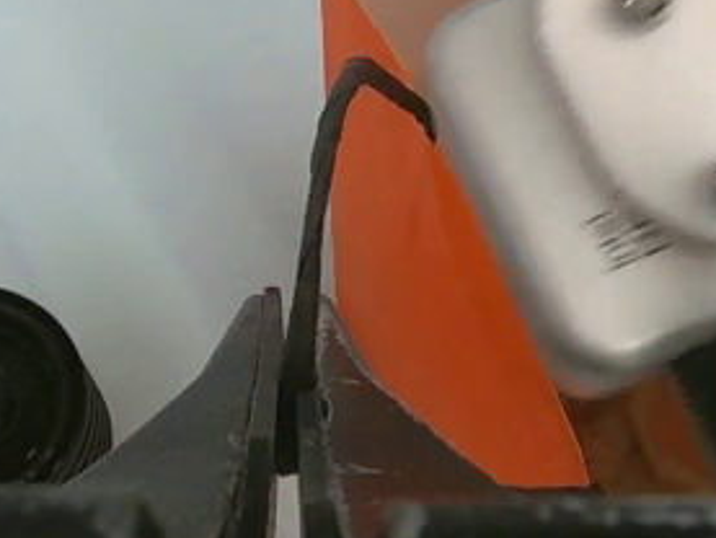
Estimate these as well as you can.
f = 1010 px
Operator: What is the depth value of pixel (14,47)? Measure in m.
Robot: around 0.520 metres
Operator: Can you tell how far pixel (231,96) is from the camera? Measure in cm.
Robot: around 50.7 centimetres
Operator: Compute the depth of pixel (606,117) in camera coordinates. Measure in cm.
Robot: around 9.3 centimetres
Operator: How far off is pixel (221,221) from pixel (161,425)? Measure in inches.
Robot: around 15.4 inches
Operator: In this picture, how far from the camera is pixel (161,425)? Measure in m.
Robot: around 0.097 metres
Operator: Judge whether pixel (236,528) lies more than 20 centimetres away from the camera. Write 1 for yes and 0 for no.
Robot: 0
